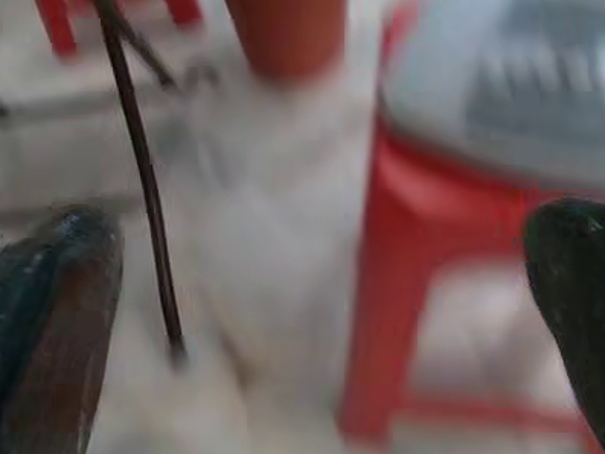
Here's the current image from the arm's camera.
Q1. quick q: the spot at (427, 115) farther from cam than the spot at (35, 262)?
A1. yes

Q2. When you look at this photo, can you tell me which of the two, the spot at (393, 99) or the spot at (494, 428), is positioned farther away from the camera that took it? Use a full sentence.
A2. Of the spot at (393, 99) and the spot at (494, 428), the one with the larger depth is the spot at (494, 428).

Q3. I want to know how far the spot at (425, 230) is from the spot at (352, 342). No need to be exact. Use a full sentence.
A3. The distance from the spot at (425, 230) to the spot at (352, 342) is 0.24 meters.

